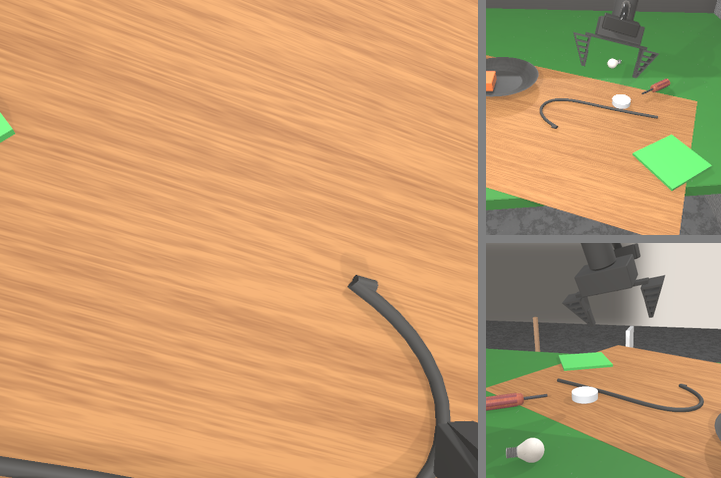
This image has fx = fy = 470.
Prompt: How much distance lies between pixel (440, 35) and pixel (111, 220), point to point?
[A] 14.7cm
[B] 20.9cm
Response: [B]

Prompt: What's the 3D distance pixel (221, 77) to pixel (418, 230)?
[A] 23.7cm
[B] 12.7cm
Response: [B]

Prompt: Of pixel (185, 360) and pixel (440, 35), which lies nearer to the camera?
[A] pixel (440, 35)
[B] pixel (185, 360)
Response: [B]

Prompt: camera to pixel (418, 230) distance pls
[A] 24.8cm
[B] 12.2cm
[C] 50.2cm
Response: [A]

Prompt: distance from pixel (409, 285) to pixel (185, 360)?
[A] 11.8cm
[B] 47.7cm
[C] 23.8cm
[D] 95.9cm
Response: [A]

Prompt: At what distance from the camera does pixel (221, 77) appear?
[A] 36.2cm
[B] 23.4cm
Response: [B]

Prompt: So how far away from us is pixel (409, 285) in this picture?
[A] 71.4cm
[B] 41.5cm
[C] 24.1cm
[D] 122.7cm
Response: [C]

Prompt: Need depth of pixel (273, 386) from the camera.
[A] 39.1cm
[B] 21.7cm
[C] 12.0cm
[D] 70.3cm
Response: [B]

